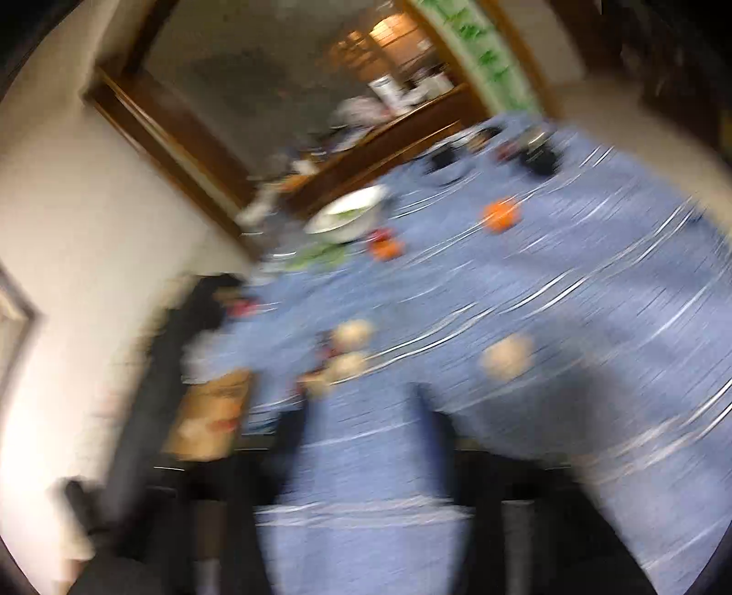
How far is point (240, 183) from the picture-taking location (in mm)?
1319

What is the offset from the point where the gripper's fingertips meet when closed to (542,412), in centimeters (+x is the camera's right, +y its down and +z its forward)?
(12.2, 2.9, 2.4)

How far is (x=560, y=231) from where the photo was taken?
0.228 meters

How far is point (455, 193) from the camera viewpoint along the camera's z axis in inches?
15.80

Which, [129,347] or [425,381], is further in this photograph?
[129,347]

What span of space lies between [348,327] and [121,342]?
1.488m

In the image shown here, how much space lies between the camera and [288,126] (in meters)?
1.054

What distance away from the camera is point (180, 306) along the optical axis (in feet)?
4.146

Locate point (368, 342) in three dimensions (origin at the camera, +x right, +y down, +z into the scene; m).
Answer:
(0.007, 0.030, 0.318)

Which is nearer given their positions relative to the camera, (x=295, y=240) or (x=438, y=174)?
(x=438, y=174)

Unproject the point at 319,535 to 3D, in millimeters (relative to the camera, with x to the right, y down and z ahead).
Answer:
(-37, 194, 190)

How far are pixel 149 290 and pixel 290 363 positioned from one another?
4.721 ft

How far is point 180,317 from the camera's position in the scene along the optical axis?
1222mm

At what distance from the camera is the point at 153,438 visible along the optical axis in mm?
908

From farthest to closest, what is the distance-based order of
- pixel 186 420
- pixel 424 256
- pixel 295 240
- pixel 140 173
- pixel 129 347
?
pixel 140 173 → pixel 129 347 → pixel 295 240 → pixel 186 420 → pixel 424 256

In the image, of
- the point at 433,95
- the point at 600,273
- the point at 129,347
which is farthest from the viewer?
the point at 129,347

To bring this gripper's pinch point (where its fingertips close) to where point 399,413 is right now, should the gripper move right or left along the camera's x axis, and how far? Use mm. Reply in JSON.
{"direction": "right", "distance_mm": 32}

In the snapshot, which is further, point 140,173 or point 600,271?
point 140,173

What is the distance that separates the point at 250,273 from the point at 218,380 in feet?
4.945

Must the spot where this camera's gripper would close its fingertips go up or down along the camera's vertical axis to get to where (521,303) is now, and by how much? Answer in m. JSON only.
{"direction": "up", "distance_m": 0.047}

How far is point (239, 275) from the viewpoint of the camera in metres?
1.751

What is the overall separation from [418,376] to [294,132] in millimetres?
1281

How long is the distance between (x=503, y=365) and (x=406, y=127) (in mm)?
918

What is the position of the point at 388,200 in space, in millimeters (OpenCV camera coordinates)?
(55, -238, 543)

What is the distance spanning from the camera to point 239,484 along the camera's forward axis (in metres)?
0.058

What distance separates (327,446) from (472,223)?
0.313 m

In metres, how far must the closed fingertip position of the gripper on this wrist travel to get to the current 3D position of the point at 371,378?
0.154
